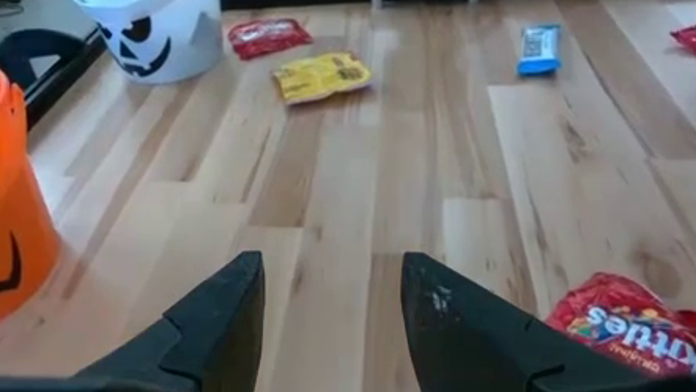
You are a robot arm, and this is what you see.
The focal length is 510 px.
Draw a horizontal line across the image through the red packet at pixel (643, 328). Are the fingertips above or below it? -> above
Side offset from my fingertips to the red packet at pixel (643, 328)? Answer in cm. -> 15.2 to the right
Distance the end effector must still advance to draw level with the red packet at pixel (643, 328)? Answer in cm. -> 10.1
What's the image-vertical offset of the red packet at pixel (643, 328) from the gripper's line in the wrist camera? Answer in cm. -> 8.4 down
